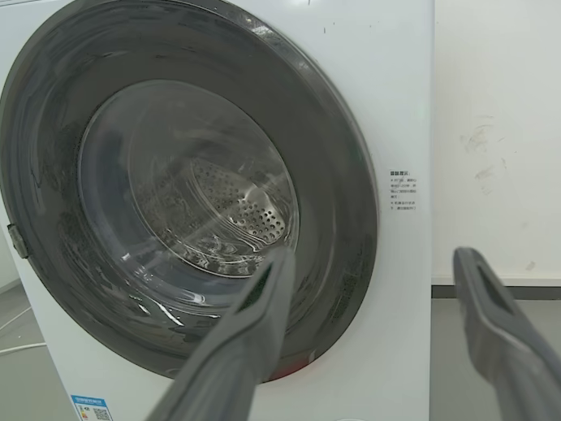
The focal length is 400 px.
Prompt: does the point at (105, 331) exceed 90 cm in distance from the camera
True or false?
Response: False

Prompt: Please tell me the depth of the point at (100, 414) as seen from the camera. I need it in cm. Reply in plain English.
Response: The range from the camera to the point at (100, 414) is 73.4 cm.

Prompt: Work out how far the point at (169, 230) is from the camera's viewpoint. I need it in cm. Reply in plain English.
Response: The distance from the camera to the point at (169, 230) is 61.0 cm.

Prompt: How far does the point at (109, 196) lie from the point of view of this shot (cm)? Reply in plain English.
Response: The point at (109, 196) has a depth from the camera of 62.0 cm.

